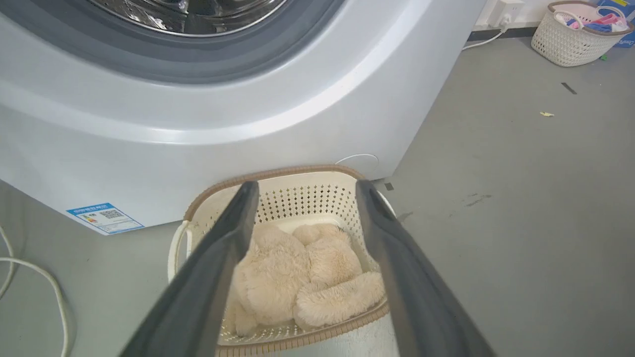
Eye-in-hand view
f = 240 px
What's the distance from my viewpoint to the spot at <543, 168>?
24.0in

Need the farther of the spot at <176, 188> and the spot at <138, 65> from the camera.
the spot at <176, 188>

Is distance camera to the spot at <307, 145> smaller than 29in? Answer yes or no.
yes

